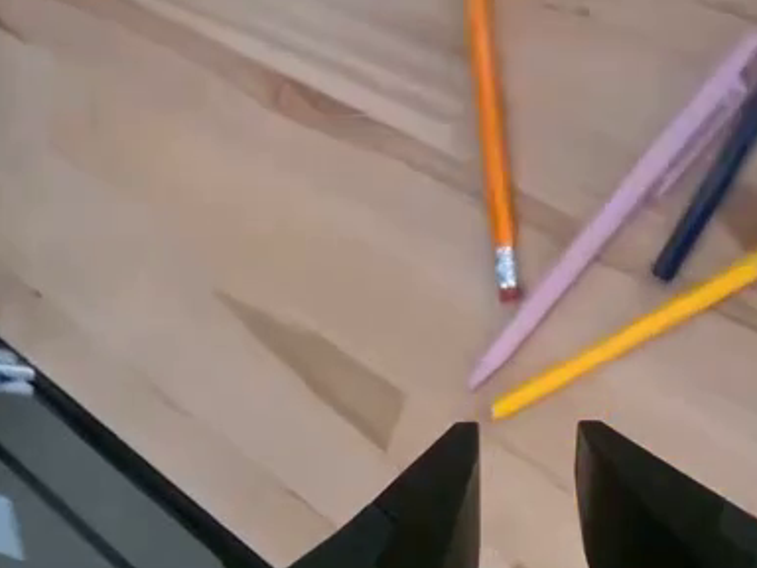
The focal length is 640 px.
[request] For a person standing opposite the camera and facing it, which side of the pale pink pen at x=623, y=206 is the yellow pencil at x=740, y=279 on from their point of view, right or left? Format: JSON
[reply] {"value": "left"}
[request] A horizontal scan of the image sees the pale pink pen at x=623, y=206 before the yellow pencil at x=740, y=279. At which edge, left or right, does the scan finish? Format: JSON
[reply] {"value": "right"}
